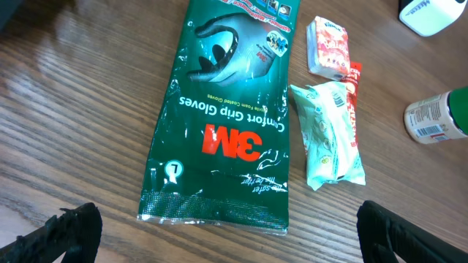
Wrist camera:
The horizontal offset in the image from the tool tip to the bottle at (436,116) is 0.272 metres right.
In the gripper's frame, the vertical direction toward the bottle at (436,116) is down.
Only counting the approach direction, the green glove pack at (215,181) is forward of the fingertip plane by 0.103 metres.
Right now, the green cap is 0.353 metres from the gripper tips.
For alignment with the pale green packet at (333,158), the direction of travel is right.
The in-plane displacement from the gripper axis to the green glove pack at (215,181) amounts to 0.017 metres left and 0.063 metres down.
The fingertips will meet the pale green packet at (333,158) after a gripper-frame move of 0.103 metres right, 0.059 metres down and 0.137 metres forward.
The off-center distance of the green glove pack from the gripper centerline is 0.017 metres left.
